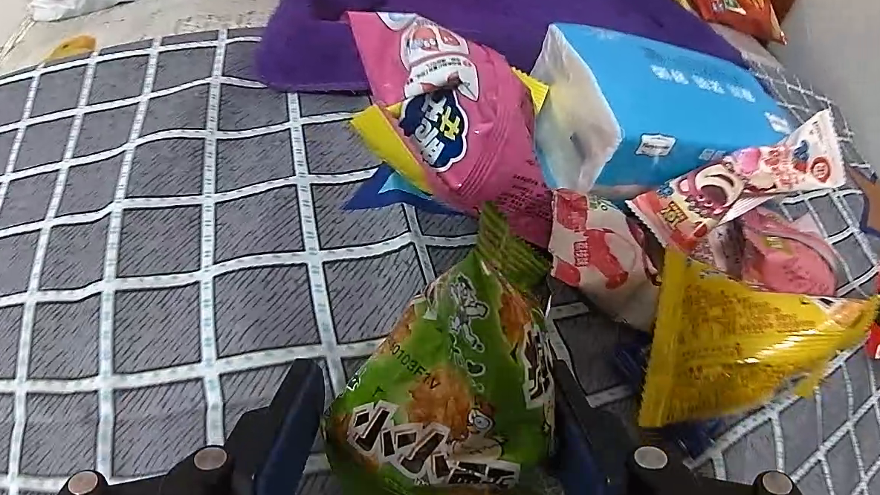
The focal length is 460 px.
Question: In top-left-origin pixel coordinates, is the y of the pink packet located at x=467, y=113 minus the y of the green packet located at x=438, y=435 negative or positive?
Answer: negative

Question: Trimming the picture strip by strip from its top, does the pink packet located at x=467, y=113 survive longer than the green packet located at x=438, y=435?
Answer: no

